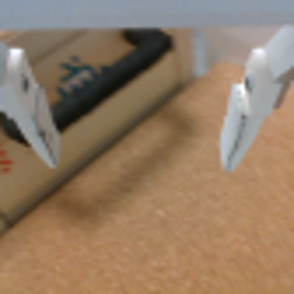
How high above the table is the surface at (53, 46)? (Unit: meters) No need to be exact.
About 0.18 metres
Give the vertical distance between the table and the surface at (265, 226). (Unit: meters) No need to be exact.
About 0.00 metres
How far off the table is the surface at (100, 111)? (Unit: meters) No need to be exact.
About 0.06 metres
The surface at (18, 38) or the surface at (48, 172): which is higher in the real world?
The surface at (18, 38)
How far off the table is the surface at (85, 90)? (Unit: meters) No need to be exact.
About 0.15 metres
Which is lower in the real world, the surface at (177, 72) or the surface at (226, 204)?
The surface at (226, 204)
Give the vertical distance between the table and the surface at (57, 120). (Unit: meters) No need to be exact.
About 0.15 metres
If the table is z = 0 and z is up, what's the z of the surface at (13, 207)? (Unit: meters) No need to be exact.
About 0.02 metres
